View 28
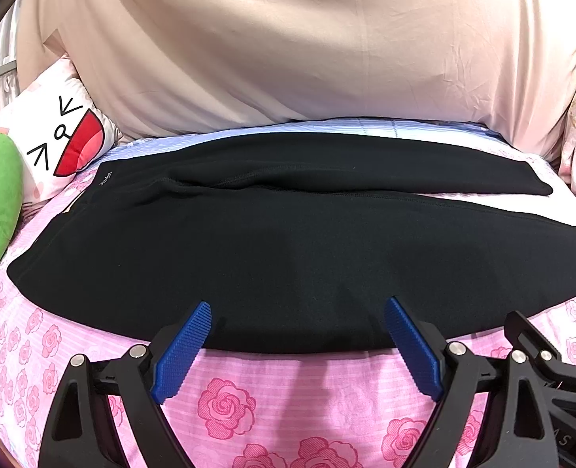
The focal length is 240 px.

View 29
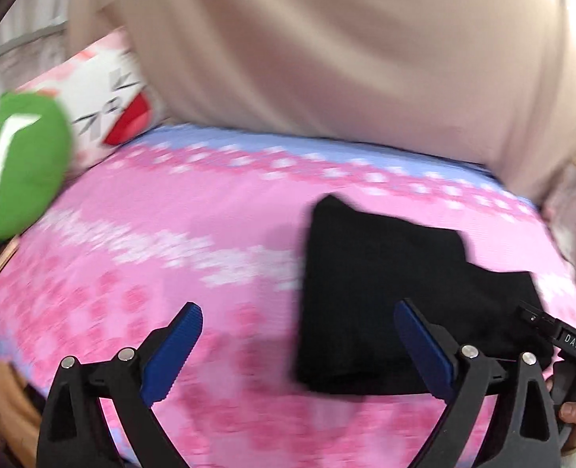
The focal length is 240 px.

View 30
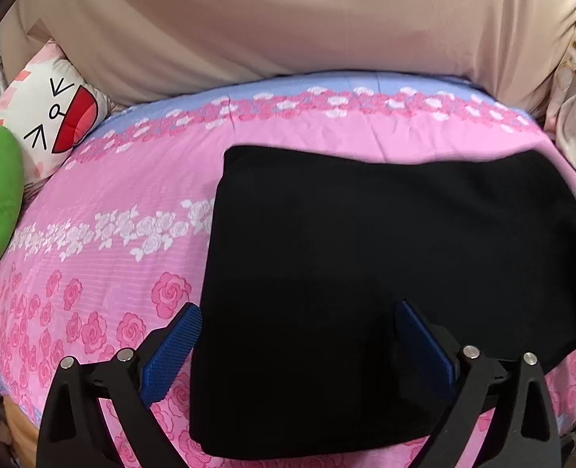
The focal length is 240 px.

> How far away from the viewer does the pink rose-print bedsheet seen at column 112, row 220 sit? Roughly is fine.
24 cm.
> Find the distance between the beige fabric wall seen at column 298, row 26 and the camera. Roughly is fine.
31 cm.
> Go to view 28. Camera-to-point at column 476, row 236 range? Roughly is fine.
19 cm.
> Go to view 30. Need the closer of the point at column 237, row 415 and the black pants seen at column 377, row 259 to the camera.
The point at column 237, row 415.
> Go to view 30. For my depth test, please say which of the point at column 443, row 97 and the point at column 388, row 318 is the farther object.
The point at column 443, row 97.
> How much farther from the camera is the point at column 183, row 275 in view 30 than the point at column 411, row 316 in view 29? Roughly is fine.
9 cm.
